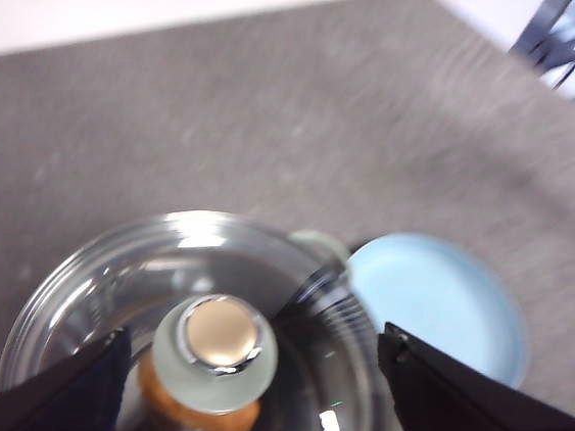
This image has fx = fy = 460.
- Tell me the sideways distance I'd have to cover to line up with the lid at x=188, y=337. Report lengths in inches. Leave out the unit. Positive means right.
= -1.4
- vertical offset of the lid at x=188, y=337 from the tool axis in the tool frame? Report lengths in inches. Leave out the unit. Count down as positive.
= 2.4
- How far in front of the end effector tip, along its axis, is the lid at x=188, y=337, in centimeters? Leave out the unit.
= 9.8
